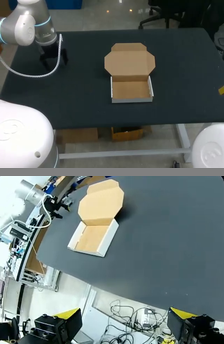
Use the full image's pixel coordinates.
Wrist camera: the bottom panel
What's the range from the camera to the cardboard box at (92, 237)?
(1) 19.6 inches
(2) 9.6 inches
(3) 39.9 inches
1
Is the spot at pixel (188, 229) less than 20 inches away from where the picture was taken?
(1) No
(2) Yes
2
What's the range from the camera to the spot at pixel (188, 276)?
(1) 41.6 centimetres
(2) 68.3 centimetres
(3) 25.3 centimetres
3
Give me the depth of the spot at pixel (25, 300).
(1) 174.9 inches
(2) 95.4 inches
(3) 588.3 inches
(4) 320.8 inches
2
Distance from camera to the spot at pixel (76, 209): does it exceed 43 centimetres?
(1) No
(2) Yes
2
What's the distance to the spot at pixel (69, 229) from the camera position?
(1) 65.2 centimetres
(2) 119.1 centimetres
1
